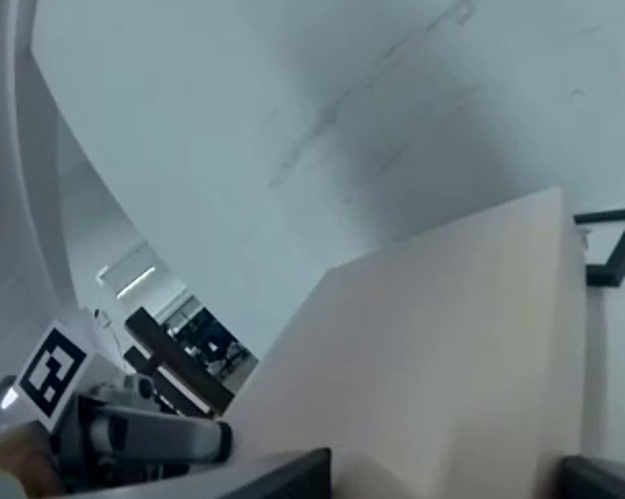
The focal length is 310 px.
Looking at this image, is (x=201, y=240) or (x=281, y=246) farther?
(x=201, y=240)

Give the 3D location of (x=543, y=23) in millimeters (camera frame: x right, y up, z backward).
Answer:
(211, 255, -237)

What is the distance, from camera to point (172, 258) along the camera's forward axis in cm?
97.6

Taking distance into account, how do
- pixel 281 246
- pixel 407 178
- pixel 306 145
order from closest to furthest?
pixel 407 178, pixel 306 145, pixel 281 246

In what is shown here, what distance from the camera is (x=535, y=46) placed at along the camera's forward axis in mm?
253

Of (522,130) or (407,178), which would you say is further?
(407,178)

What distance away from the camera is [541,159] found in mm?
298

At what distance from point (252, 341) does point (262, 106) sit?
0.684m

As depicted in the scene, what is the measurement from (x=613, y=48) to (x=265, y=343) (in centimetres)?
98.2

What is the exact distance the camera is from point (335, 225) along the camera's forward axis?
548mm

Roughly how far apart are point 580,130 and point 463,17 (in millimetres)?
186

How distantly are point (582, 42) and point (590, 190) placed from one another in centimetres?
17.3

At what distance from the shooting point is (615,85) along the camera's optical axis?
211mm

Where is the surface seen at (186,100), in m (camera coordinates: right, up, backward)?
(-0.249, 0.279, -0.608)

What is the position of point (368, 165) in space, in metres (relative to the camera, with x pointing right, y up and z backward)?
(0.076, 0.123, -0.454)

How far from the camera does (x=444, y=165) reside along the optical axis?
0.382m

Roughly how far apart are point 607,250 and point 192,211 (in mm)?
798

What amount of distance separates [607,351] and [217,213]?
2.386ft

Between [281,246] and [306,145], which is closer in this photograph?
[306,145]

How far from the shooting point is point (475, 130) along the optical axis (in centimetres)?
33.7

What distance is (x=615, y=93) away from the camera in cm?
21.4

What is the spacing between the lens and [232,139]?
23.16 inches

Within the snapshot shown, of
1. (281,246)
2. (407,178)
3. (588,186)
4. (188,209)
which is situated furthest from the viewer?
(188,209)
